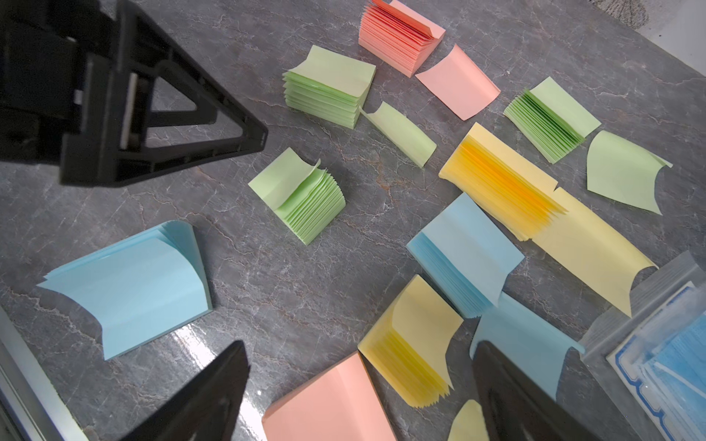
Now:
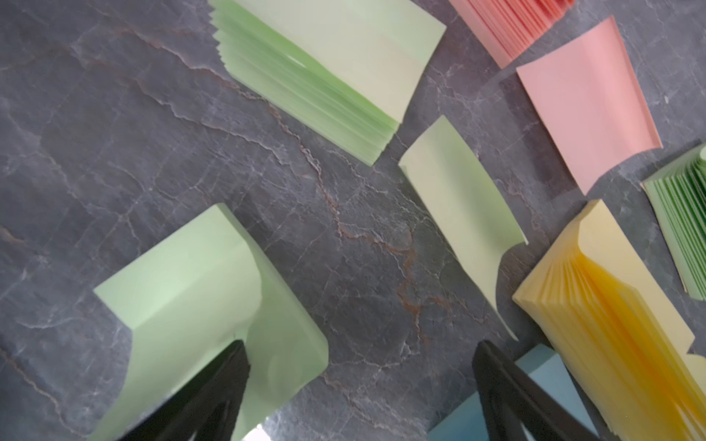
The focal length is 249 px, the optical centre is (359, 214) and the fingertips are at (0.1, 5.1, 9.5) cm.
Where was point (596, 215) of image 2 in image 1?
[472, 128]
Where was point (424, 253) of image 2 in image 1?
[387, 162]
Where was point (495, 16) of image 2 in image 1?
[396, 56]
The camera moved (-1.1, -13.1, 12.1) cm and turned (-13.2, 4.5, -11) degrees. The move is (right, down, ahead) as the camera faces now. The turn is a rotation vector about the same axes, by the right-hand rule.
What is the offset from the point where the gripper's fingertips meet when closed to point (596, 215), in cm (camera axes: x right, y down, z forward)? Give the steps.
Same point in image 1: (472, 128)
Lens distortion: small, but non-square pixels can throw off triangulation
Depth by eye ~ 14.4 cm
Right of the camera = (x - centre x) * depth / focal length = (596 - 359) * 14.4 / 249 = 13.7 cm
Down from the camera = (y - centre y) * depth / focal length = (215 - 214) * 14.4 / 249 = 0.1 cm
From the fingertips = (right, down, depth) - fingertips = (13.7, 0.1, 14.4) - (0.1, 5.1, 9.5) = (13.6, -5.0, 4.9) cm
Would the fingertips close on that exact spot? no
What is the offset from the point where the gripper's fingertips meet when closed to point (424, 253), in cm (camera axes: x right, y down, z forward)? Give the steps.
Same point in image 1: (387, 162)
Lens distortion: small
With the camera's turn undone = (387, 162) rotated by (13.2, -4.5, 11) degrees = (385, 104)
Parallax in y = 104 - 253 = -149 px
Pixels from centre = 104 - 214 = -110 px
Depth = (focal length * move down - pixels from centre * move ahead) / parallax = (249 * (-13.1) - (-110) * 12.1) / (-149) = (-3261.9 - (-1331)) / (-149) = -1930.9 / (-149) = 13.0 cm
Right of the camera = (x - centre x) * depth / focal length = (424 - 359) * 13.0 / 249 = 3.4 cm
Down from the camera = (y - centre y) * depth / focal length = (253 - 214) * 13.0 / 249 = 2.0 cm
From the fingertips = (right, down, depth) - fingertips = (3.4, 2.0, 13.0) - (0.1, 5.1, 9.5) = (3.3, -3.1, 3.5) cm
Would the fingertips close on that exact spot? no
